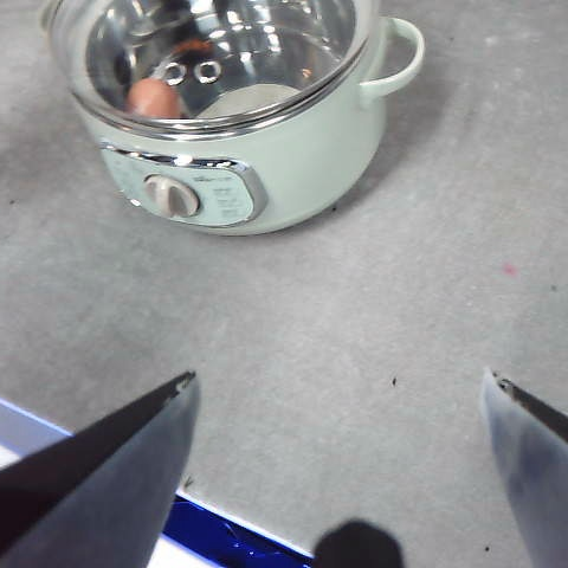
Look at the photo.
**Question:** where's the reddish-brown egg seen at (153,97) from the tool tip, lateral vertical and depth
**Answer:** left 15.4 cm, then up 5.5 cm, then forward 33.2 cm

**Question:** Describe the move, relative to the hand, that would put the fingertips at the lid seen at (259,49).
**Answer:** left 8.1 cm, then up 9.4 cm, then forward 41.2 cm

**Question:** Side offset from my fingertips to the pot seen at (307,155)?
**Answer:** left 3.0 cm

